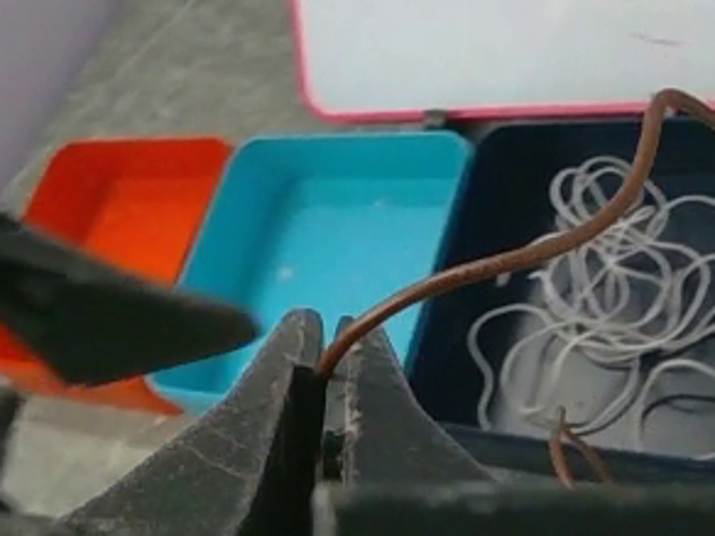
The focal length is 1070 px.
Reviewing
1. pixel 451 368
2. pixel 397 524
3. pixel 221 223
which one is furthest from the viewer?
pixel 221 223

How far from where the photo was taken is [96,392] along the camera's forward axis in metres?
0.74

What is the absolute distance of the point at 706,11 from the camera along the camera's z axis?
560mm

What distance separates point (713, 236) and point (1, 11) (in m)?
0.65

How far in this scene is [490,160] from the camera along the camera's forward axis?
61.6 centimetres

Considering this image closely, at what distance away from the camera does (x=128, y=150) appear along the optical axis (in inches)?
31.68

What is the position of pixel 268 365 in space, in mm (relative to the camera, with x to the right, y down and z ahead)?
(-10, 11, 117)

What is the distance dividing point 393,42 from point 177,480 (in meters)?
0.62

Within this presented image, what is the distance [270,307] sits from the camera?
0.71m

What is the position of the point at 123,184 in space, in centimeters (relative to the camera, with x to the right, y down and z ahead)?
(-18.7, -6.7, 85.2)

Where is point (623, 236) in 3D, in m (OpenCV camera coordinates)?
(0.149, -0.018, 0.594)

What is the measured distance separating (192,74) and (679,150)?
1.476 ft

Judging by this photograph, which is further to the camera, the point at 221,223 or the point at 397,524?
the point at 221,223

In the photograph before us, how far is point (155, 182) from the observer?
0.83m

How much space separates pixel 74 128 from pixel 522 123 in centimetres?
47.8

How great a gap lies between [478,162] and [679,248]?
0.12m

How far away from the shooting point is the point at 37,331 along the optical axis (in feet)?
1.09

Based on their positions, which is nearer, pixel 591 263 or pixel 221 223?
pixel 591 263

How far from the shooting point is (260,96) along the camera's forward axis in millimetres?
824

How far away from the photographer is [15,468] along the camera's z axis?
765 millimetres

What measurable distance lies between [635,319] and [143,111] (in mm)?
486

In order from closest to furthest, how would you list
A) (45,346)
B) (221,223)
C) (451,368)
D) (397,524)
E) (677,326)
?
1. (397,524)
2. (45,346)
3. (677,326)
4. (451,368)
5. (221,223)

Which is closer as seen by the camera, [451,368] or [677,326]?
[677,326]
